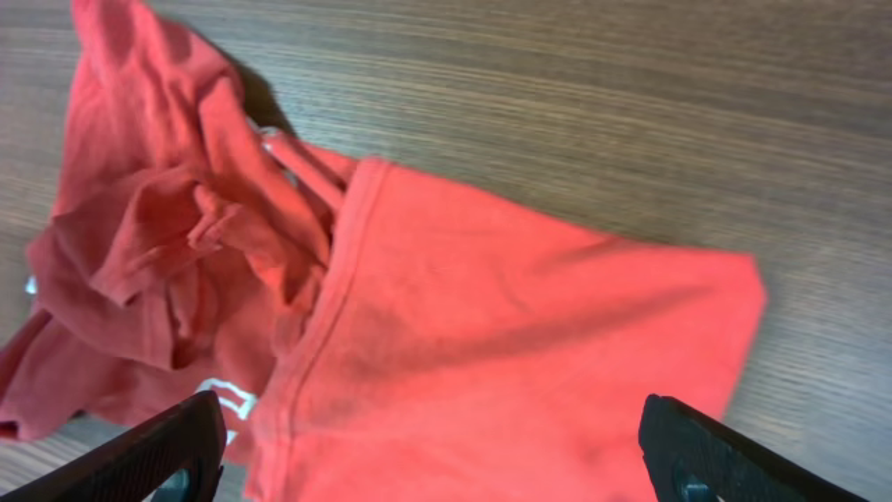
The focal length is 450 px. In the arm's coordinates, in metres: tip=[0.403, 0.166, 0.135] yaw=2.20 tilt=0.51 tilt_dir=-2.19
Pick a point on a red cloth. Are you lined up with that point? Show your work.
Red cloth: at (448, 333)
Going straight down, the gripper lands at: (489, 332)
Gap right in the picture ≈ -0.022 m
Gap up in the picture ≈ -0.001 m
Picture right, in the arm's axes = (cos(yaw), sin(yaw)) = (cos(2.20), sin(2.20)) = (-0.589, 0.808)
Picture up, in the arm's axes = (-sin(yaw), cos(yaw)) = (-0.808, -0.589)
Move = gap right × picture right + gap up × picture up = -0.022 × (-0.589, 0.808) + (-0.001) × (-0.808, -0.589) = (0.014, -0.017) m
New position = tip + move = (0.403, 0.166) + (0.014, -0.017) = (0.417, 0.149) m
Length of the move = √(0.014² + (-0.017)²) = 0.022 m
Lined up (within 0.02 m)? 0.022 ≥ 0.02, so no
